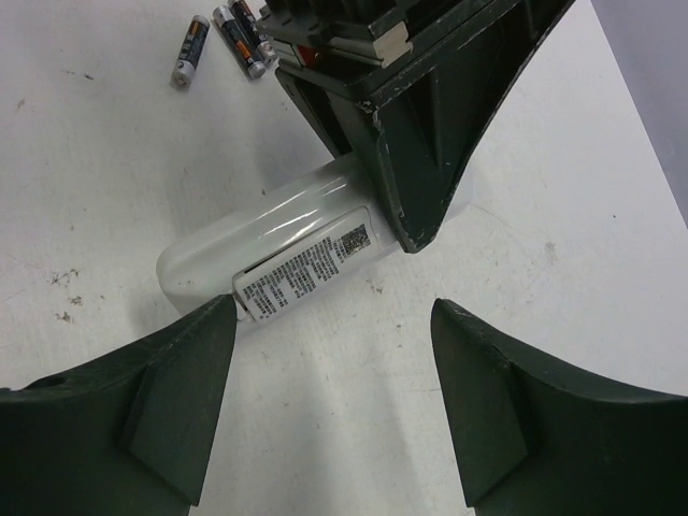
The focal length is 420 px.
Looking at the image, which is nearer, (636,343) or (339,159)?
(339,159)

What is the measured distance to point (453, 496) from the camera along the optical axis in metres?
0.23

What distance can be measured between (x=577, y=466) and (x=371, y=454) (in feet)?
0.56

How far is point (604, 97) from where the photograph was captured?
1.490 ft

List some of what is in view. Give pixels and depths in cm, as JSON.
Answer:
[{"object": "batteries", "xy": [191, 51], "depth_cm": 22.0}, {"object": "white remote control", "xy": [270, 242], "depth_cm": 14.5}]

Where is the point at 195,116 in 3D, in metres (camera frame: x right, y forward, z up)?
(-0.077, 0.220, 0.073)

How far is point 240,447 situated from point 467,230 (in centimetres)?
20.0

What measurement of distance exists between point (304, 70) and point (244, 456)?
160 millimetres

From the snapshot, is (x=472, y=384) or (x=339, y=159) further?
(x=339, y=159)

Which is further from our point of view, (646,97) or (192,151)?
(646,97)

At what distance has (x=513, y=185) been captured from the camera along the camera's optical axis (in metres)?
0.34

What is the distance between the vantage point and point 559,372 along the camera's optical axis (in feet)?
0.27

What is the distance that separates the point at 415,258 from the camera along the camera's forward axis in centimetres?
26.5

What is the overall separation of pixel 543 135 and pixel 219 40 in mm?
285

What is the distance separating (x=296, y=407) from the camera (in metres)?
0.20

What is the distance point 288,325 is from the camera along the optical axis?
21.4cm

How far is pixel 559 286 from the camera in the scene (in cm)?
32.9

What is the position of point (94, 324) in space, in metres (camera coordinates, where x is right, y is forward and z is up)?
(-0.102, 0.173, -0.028)
